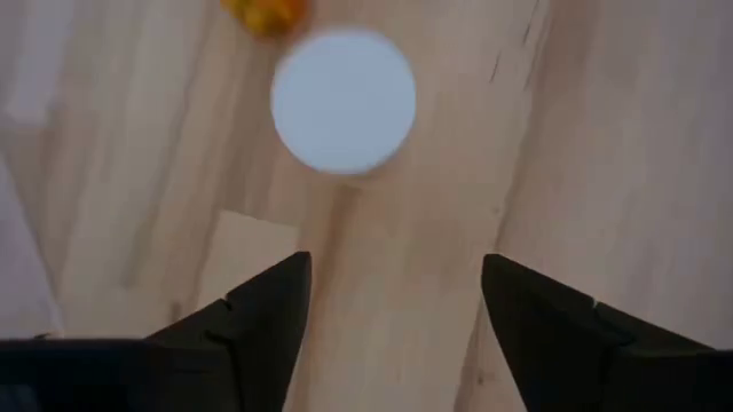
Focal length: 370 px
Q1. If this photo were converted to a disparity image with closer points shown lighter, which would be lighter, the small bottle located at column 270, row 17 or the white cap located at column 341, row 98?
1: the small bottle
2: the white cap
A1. 2: the white cap

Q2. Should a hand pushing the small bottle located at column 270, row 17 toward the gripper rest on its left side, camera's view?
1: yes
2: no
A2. 1: yes

